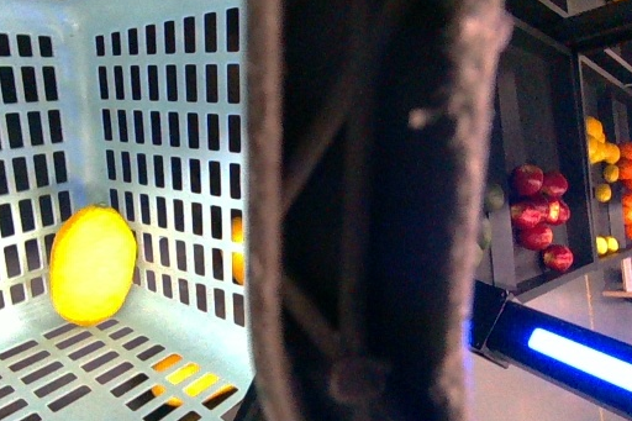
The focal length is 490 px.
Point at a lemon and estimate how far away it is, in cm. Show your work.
Pixel: (95, 247)
Edge pixels: (83, 325), (100, 206)
Size in pixels = sqrt((100 - 83)^2 + (325 - 206)^2) = 120 px
Real size: about 7.9 cm
Distance from the camera = focal length * real size / size in pixels = 490 * 7.9 / 120 = 32.3 cm
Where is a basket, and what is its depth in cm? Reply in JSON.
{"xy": [57, 58], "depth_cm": 30.7}
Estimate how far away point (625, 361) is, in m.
0.335
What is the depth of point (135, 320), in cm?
33.3
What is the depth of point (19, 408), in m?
0.266
